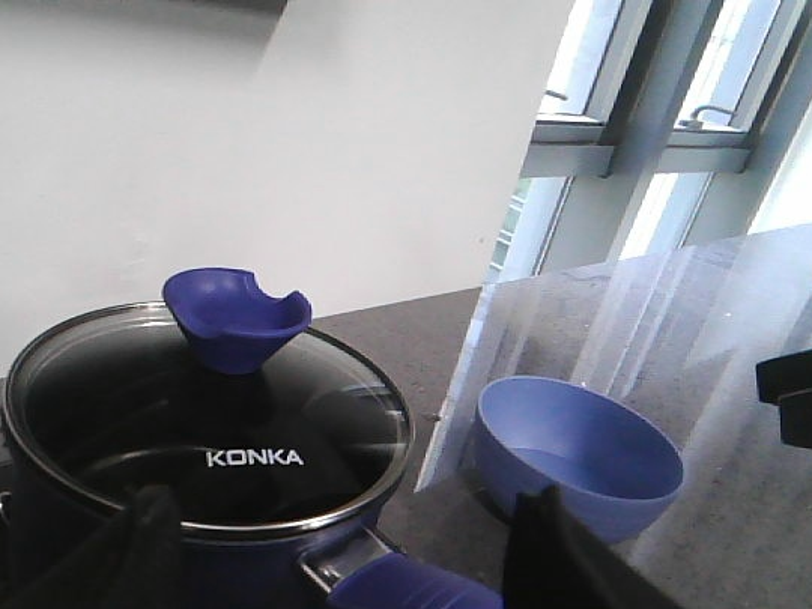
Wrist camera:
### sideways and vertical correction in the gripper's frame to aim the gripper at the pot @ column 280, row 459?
left 0.023 meters, down 0.068 meters

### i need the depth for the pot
approx. 0.272 meters

